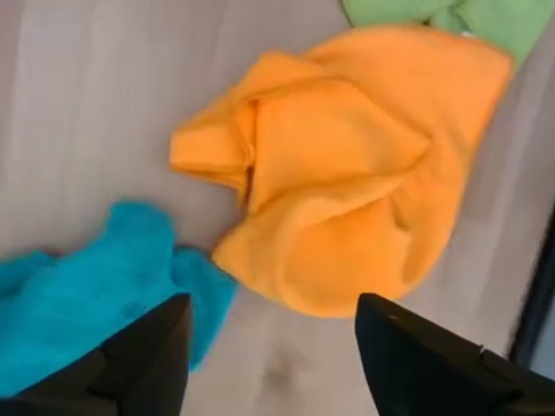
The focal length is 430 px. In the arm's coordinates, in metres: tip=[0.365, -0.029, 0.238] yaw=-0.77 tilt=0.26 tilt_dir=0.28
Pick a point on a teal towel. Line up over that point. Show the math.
Teal towel: pixel (59, 312)
Going straight down, the gripper lands at: (208, 230)
Error right in the picture ≈ -0.105 m
Error up in the picture ≈ -0.049 m
Picture right, in the arm's axes = (cos(yaw), sin(yaw)) = (cos(-0.77), sin(-0.77)) = (0.718, -0.696)
Picture up, in the arm's axes = (-sin(yaw), cos(yaw)) = (0.696, 0.718)
Move = error right × picture right + error up × picture up = -0.105 × (0.718, -0.696) + (-0.049) × (0.696, 0.718) = (-0.109, 0.038) m
Goal = tip + move = (0.365, -0.029) + (-0.109, 0.038) = (0.256, 0.009) m
Distance to move = √((-0.109)² + 0.038²) = 0.115 m
Already lined up (within 0.02 m)? 0.115 ≥ 0.02, so no
